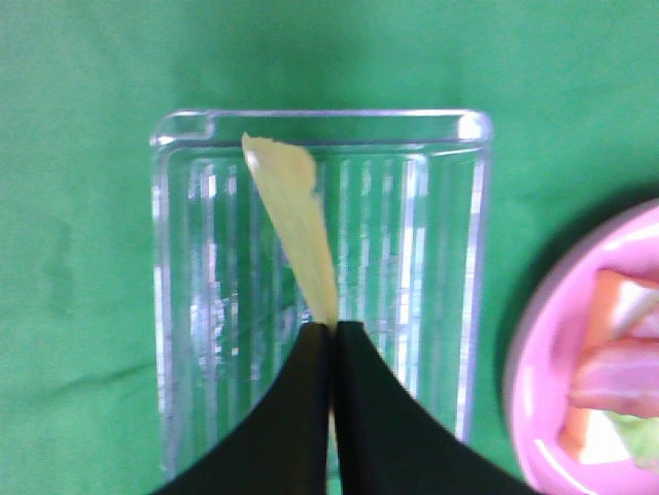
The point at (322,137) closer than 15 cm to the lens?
no

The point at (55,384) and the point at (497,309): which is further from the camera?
the point at (497,309)

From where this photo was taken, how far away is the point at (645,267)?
about 28.8 cm

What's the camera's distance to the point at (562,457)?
about 29.8 cm

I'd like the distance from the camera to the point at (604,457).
about 28.8 cm

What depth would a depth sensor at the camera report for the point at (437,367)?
about 27.9 cm

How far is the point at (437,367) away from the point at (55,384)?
about 19.1 cm

